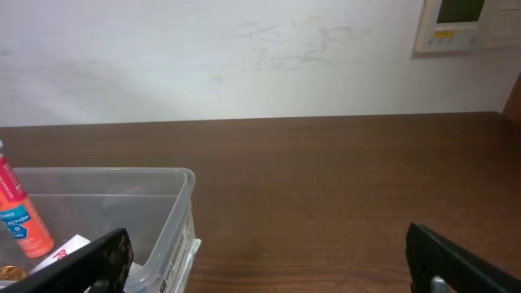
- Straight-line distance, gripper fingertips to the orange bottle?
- 312 mm
